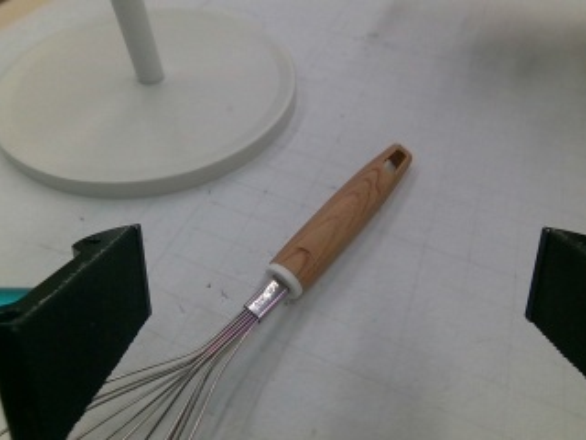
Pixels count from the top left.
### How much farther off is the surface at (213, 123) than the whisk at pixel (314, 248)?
7.0 centimeters

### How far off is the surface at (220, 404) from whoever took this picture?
16.4 centimeters

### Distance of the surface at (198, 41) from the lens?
32.1 centimeters

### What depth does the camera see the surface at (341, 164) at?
25.5 centimeters

